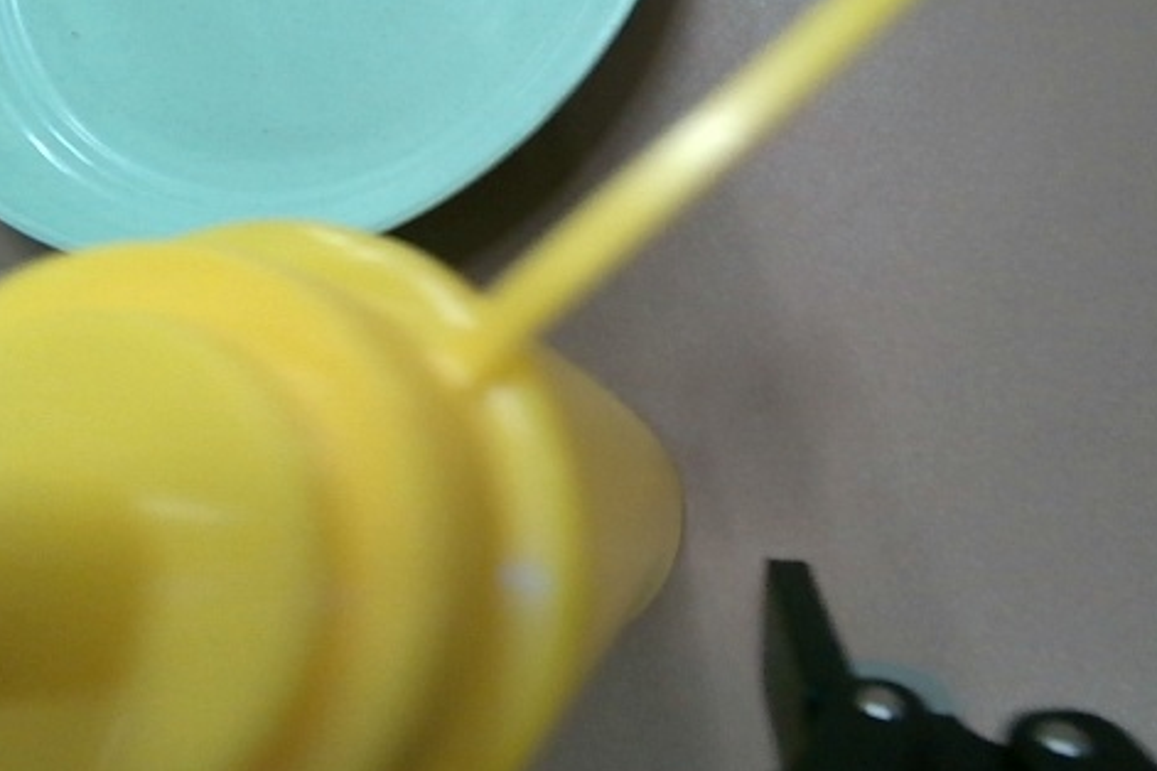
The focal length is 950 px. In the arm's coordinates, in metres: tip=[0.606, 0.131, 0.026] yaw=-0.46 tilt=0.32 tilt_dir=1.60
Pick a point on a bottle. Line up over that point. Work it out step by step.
Bottle: at (205, 521)
Where the gripper would land: (595, 573)
Error right in the picture ≈ 0.003 m
Error up in the picture ≈ 0.025 m
Picture right, in the arm's axes = (cos(yaw), sin(yaw)) = (cos(-0.46), sin(-0.46)) = (0.896, -0.444)
Picture up, in the arm's axes = (-sin(yaw), cos(yaw)) = (0.444, 0.896)
Move = error right * picture right + error up * picture up = 0.003 * (0.896, -0.444) + 0.025 * (0.444, 0.896) = (0.014, 0.021) m
New position = tip + move = (0.606, 0.131) + (0.014, 0.021) = (0.620, 0.152) m
Length of the move = sqrt(0.014^2 + 0.021^2) = 0.025 m
Already lined up (within 0.02 m)? 0.025 >= 0.02, so no
